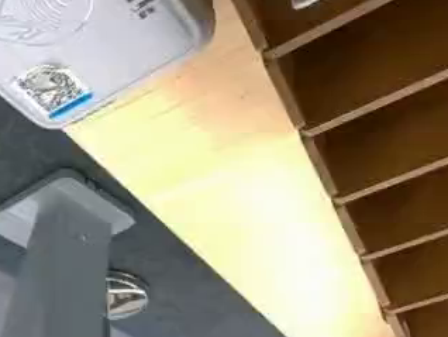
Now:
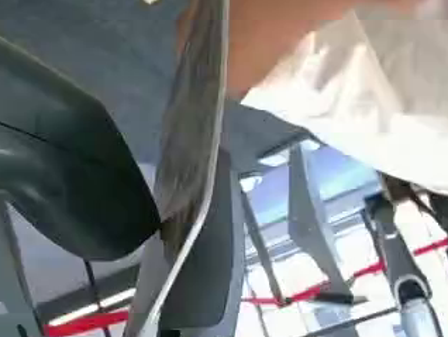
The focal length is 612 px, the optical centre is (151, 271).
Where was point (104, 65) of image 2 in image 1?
[231, 309]
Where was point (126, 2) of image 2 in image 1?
hidden
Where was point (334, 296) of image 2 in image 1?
out of view
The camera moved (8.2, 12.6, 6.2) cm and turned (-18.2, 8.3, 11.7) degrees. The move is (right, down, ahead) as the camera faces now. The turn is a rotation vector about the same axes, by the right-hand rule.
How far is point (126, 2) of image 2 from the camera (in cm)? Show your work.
In image 1: hidden, so can't triangulate
Estimated depth ≈ 184.4 cm
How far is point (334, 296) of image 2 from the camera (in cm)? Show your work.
In image 1: out of view, so can't triangulate
Estimated depth ≈ 346.2 cm
